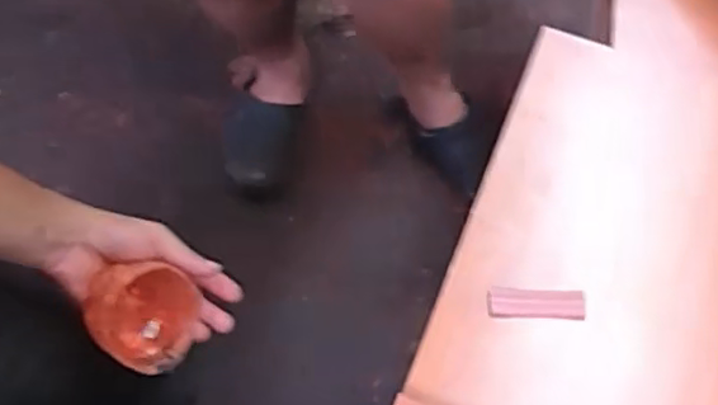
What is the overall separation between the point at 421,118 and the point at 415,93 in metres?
0.054

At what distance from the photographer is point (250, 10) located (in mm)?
1179

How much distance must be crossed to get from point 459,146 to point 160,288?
0.791 m

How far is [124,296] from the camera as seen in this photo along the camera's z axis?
0.652 meters

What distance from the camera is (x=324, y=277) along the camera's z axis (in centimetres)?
133.4

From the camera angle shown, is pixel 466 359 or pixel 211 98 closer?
pixel 466 359

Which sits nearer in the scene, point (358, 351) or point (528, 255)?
point (528, 255)

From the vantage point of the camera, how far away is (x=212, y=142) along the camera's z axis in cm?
144.2

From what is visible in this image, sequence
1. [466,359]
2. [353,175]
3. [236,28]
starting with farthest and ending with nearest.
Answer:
[353,175] → [236,28] → [466,359]

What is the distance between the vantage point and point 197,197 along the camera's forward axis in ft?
4.563

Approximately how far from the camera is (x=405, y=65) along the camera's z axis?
59.46 inches

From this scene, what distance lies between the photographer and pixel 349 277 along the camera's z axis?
4.369ft

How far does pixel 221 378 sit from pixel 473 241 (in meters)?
0.760

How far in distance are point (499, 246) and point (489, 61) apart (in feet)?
3.232

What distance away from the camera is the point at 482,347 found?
592mm

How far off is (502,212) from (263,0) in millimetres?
651

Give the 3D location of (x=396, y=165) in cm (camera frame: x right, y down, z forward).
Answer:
(6.7, -6.5, 138.2)

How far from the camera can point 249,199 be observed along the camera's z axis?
1387mm

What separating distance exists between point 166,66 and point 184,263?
98.6cm

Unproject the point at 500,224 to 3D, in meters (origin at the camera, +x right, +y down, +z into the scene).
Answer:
(0.115, 0.017, 0.629)

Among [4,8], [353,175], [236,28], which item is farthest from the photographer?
[4,8]

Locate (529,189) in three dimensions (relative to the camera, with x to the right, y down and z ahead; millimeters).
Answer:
(141, -11, 641)

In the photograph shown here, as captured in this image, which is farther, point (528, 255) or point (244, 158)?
point (244, 158)
